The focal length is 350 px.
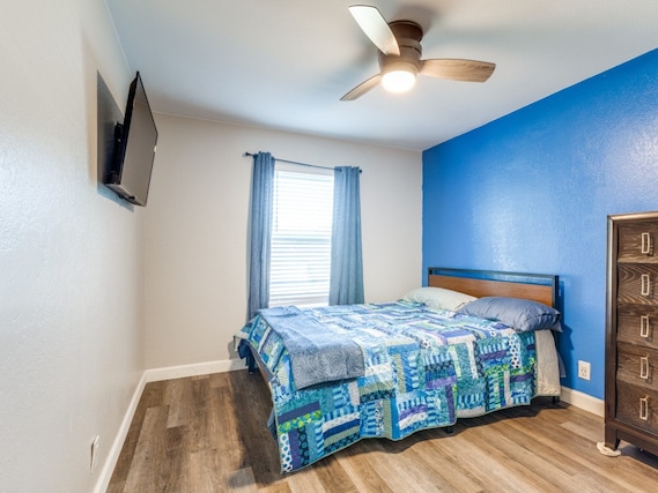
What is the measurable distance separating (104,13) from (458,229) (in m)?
3.40

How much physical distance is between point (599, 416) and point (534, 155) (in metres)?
2.09

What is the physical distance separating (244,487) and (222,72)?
103 inches

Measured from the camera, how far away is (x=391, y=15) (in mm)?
1878

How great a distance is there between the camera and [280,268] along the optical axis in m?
3.74

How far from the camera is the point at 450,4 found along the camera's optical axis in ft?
5.81

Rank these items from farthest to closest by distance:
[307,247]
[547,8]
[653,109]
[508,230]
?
1. [307,247]
2. [508,230]
3. [653,109]
4. [547,8]

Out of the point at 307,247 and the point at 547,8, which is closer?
the point at 547,8

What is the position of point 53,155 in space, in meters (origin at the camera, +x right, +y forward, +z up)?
(-0.88, 1.16, 0.29)

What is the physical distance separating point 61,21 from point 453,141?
11.7 feet

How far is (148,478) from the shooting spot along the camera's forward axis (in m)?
1.88

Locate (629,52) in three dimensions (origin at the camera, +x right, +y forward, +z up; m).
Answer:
(1.96, 2.19, 1.26)

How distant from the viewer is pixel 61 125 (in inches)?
48.1

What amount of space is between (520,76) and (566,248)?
1364 millimetres

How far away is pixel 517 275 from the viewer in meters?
3.05

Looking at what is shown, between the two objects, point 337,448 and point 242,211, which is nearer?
point 337,448

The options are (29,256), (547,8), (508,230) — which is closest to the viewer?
(29,256)

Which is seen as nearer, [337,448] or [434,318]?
[337,448]

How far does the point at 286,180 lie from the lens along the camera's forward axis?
148 inches

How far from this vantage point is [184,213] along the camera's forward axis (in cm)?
341

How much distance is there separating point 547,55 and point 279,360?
8.49 ft

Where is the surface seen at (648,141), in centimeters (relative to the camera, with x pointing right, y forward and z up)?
(209, 220, 69)

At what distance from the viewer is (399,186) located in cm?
432
